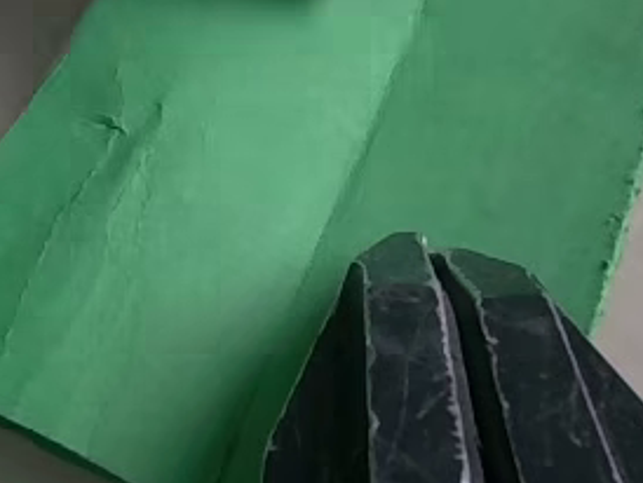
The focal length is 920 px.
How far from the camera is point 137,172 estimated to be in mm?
107

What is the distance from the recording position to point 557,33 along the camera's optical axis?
0.12 m

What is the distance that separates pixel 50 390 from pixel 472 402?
0.154 feet

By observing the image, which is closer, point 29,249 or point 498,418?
point 498,418

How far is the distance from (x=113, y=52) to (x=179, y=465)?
5.2 cm

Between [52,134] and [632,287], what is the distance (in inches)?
2.78

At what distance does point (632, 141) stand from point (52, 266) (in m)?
0.07

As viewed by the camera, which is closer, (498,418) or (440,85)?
(498,418)

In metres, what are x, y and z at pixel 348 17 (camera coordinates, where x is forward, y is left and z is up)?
(0.122, -0.004, 0.030)

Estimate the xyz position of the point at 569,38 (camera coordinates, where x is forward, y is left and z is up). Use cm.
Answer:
(11.7, -3.3, 2.7)

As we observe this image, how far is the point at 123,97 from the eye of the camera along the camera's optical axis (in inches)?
4.40

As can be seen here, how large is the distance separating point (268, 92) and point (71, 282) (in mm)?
34

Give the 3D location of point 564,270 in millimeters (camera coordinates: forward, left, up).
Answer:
(105, -28, -3)

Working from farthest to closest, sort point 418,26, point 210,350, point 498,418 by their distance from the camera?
point 418,26
point 210,350
point 498,418

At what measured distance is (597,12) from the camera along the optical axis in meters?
0.12

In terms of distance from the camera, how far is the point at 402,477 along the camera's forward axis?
6.2 cm

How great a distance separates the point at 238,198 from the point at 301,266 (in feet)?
0.04

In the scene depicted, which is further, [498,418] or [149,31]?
[149,31]

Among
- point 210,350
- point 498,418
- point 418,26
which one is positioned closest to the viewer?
point 498,418

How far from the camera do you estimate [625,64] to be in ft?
0.38

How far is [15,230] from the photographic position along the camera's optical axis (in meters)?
0.10

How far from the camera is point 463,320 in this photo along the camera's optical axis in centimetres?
8.0

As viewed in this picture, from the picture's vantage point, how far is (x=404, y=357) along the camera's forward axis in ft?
0.23
